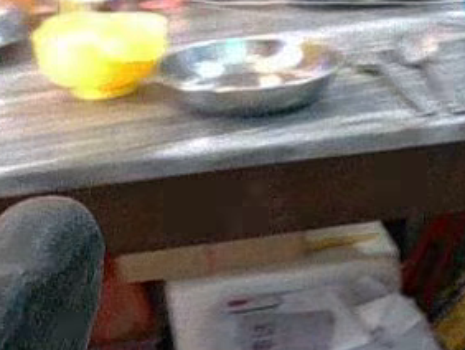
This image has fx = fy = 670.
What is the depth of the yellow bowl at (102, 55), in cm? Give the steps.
Physical span ≈ 10.8 cm
Opposite edges: (35, 55), (162, 55)
Span in the image = 162 - 35 = 127 px
Depth = focal length * physical span / span in the image = 670 * 10.8 / 127 = 57.0 cm
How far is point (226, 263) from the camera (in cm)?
107.0
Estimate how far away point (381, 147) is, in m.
0.485
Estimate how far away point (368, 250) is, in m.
1.102
